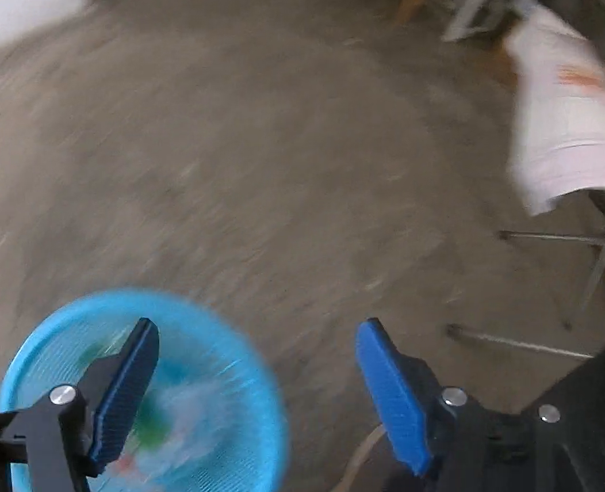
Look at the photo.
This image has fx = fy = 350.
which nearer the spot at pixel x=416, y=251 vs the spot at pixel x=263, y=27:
spot at pixel x=416, y=251
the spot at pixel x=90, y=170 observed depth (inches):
20
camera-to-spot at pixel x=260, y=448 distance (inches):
10
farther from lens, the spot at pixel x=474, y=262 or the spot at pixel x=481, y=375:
spot at pixel x=474, y=262
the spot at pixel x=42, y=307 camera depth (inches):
16
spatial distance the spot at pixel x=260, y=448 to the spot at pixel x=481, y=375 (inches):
21
